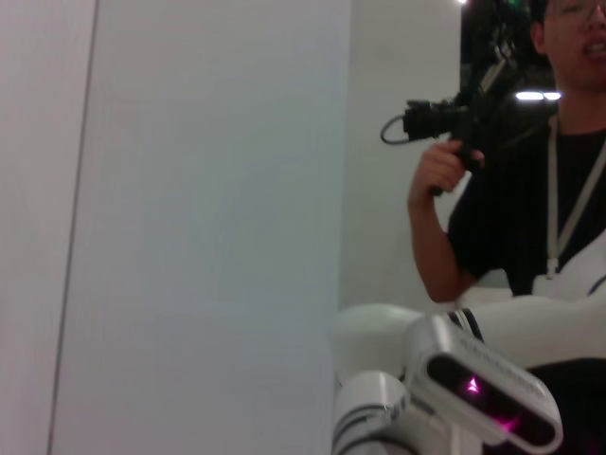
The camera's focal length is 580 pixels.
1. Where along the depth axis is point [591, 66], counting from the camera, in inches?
32 in
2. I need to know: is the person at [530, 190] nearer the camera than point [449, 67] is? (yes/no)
Yes
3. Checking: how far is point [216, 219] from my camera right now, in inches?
32 in
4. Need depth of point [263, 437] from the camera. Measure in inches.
30 in
